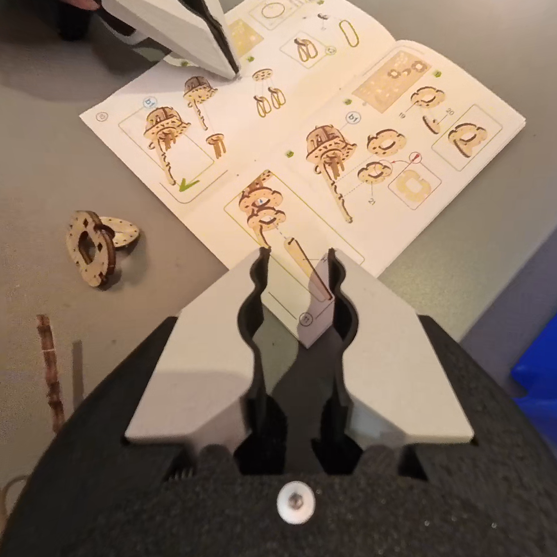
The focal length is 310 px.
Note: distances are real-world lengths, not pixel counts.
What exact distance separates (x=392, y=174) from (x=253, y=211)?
75 millimetres

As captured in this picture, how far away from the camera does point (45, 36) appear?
207 millimetres

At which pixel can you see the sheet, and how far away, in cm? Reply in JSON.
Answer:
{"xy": [332, 121], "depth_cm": 17.3}

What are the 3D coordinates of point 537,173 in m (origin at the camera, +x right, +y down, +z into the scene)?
(0.136, -0.055, 0.156)

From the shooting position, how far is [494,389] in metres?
0.068

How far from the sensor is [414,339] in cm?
8.3

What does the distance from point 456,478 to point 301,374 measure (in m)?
0.091

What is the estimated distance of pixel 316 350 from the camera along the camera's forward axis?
143 millimetres

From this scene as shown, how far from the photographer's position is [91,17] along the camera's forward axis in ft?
0.682

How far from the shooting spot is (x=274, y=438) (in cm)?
13.5

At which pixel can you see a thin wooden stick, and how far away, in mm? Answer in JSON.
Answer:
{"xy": [50, 369], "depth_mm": 140}

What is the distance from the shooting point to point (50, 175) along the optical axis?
0.180 metres

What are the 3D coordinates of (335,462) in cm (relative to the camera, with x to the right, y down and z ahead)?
(2.5, 7.8, 13.0)

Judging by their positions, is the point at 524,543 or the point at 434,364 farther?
the point at 434,364

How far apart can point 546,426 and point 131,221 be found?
19.6cm

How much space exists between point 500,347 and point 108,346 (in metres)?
0.181

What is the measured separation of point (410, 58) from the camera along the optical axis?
0.180 metres
